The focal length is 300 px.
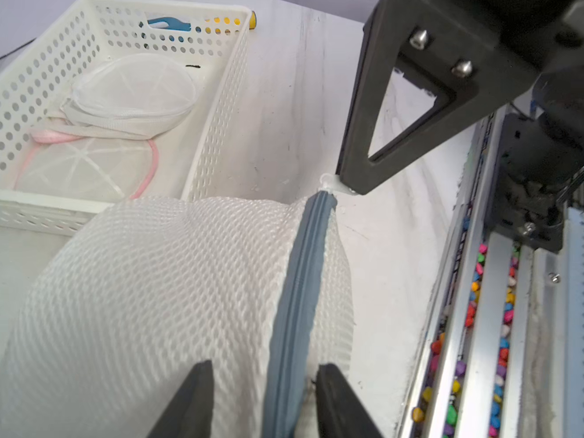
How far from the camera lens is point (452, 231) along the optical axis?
343 mm

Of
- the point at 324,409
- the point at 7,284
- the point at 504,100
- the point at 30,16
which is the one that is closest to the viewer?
the point at 324,409

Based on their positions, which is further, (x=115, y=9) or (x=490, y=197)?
(x=115, y=9)

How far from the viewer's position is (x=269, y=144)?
0.390m

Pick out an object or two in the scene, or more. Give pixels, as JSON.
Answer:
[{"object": "grey zipper band", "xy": [299, 280]}]

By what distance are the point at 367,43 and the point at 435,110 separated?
4.5 cm

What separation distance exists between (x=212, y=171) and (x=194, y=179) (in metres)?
0.081

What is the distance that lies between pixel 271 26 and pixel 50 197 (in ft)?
1.582

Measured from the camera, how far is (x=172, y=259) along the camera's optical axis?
0.123 metres

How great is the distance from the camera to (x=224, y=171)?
362mm

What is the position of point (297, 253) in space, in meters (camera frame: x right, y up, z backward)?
(0.002, -0.012, -0.108)

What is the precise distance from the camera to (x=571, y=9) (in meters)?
0.095

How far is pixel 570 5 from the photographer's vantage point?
0.313ft

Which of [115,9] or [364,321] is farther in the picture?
[115,9]

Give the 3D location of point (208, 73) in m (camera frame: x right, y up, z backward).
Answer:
(-0.135, 0.218, -0.459)

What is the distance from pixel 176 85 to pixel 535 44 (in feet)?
1.342

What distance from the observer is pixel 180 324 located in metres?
0.105

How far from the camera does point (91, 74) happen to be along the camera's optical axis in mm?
389
